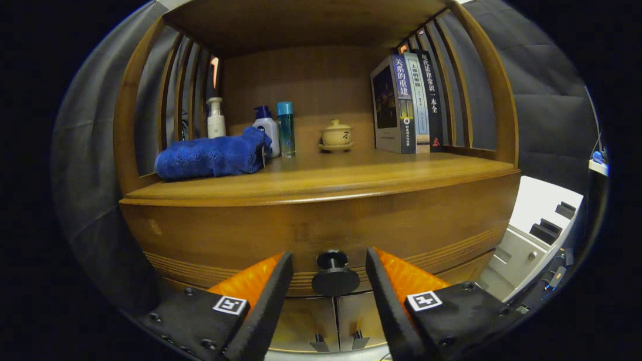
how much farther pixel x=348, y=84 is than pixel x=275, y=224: 12.2 in
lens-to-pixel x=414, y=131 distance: 13.3 in
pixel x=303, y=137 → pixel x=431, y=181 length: 15.8 in
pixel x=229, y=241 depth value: 6.6 in
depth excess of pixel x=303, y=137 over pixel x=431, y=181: 13.6 in
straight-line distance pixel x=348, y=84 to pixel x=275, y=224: 19.2 in
